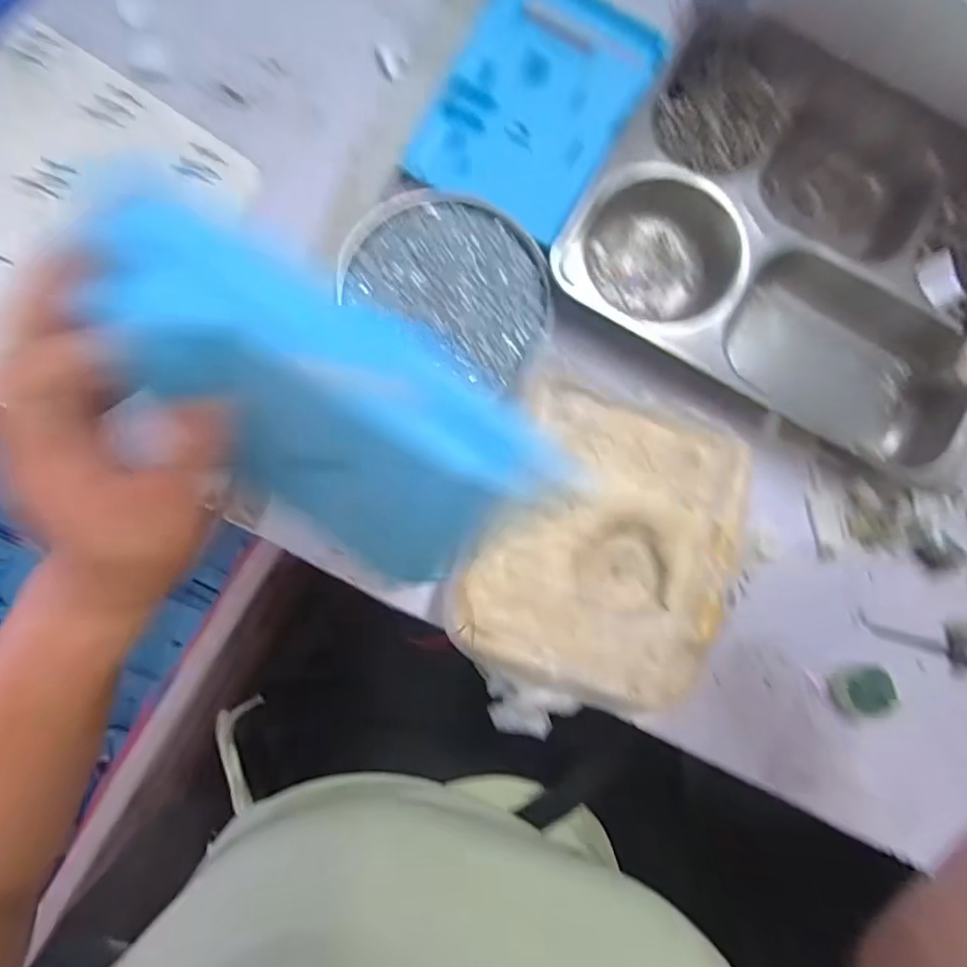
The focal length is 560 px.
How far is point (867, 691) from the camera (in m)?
0.352
